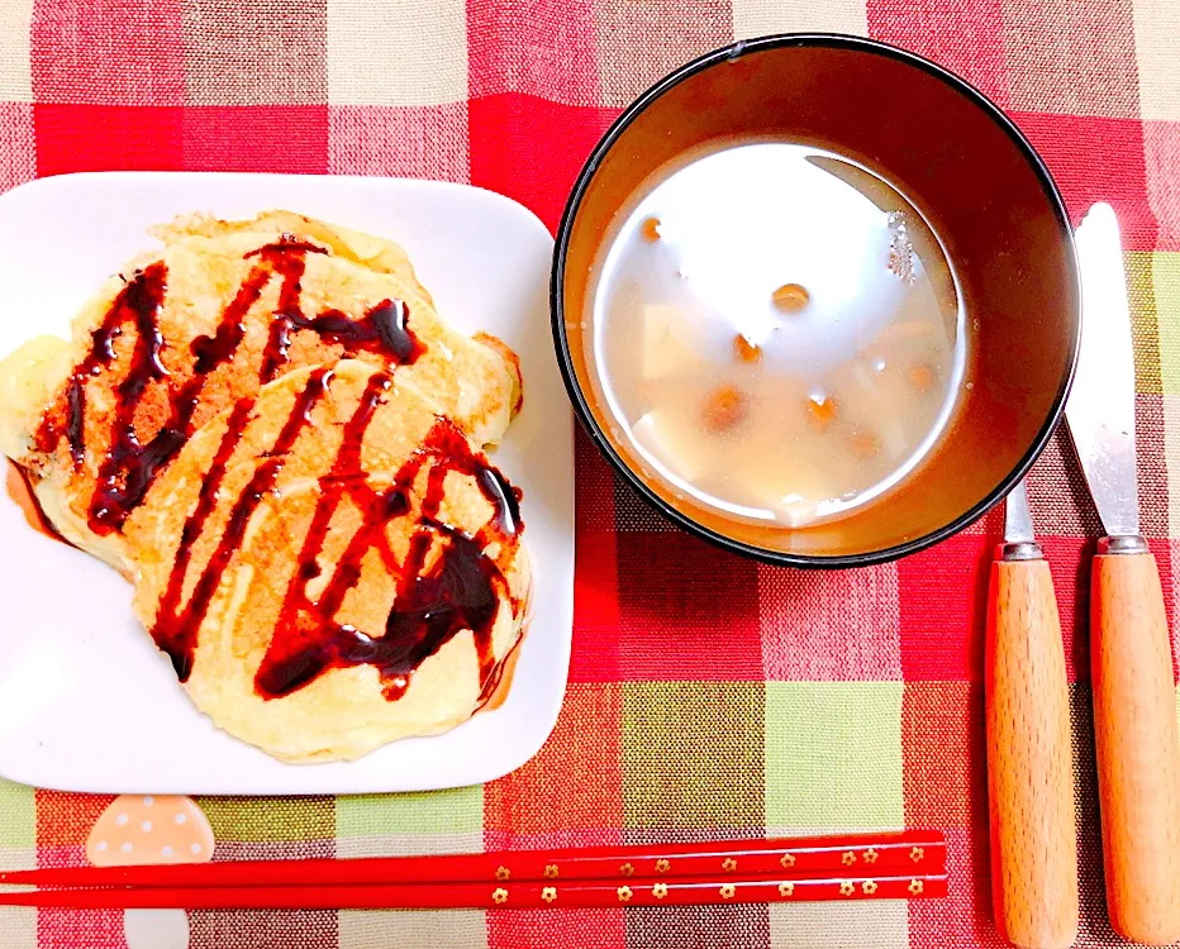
camera-to-bowl rim distance: 32.8 cm
3D dist the bowl rim at pixel (565, 343) to the pancake at pixel (331, 564): 8.5 cm
the pancake at pixel (331, 564) aperture needed: 9.1 cm
the bowl rim width estimate: 11.3 cm
